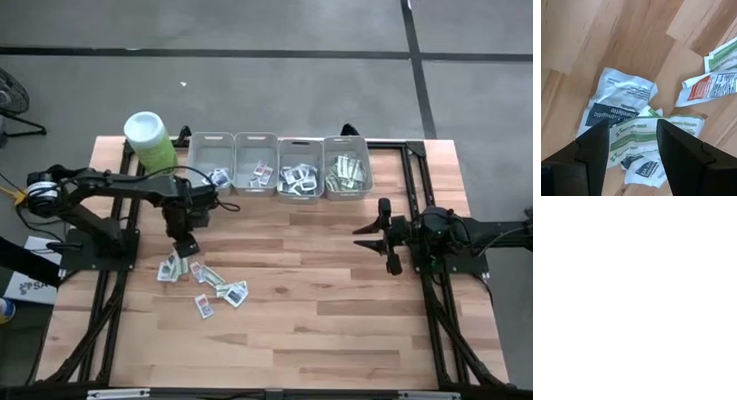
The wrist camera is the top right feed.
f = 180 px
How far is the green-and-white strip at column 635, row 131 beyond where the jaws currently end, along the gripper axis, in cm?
1.7 cm.
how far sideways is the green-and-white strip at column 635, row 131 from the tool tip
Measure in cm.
0.2 cm right.
